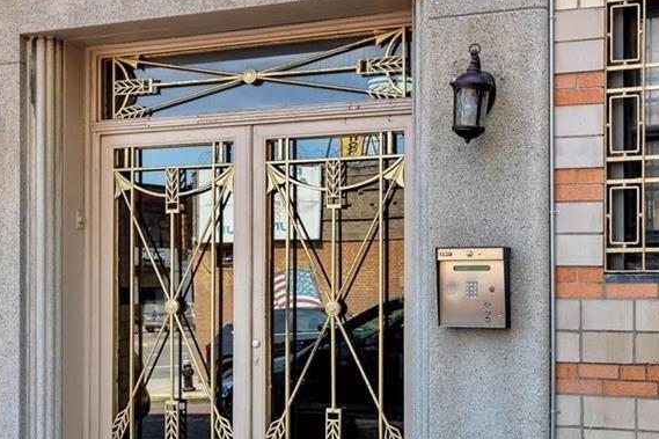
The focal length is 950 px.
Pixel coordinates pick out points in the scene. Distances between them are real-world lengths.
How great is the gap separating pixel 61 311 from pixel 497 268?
2.80m

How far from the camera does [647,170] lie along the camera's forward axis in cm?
459

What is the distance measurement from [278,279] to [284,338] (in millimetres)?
353

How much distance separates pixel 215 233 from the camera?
5825mm

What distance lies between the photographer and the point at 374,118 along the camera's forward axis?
5387 mm

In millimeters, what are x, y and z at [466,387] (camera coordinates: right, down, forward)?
(693, 852, 4749)

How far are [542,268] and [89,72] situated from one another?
3231 millimetres

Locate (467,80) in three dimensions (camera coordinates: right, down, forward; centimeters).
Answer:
(67, -67, 461)

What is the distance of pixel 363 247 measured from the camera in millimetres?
5421

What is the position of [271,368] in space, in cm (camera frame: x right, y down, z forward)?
(-34, 89, 562)

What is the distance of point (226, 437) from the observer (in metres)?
5.71

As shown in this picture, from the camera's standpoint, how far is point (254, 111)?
5702mm

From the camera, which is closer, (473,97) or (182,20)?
(473,97)

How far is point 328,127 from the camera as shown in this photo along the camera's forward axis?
217 inches

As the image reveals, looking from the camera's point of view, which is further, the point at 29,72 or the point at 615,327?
the point at 29,72

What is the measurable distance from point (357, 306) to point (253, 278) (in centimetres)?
69

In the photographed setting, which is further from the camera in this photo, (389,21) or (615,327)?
(389,21)

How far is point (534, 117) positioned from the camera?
185 inches

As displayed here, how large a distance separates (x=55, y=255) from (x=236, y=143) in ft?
4.36

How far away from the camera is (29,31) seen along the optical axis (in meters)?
5.91

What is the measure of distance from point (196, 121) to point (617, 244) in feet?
8.71
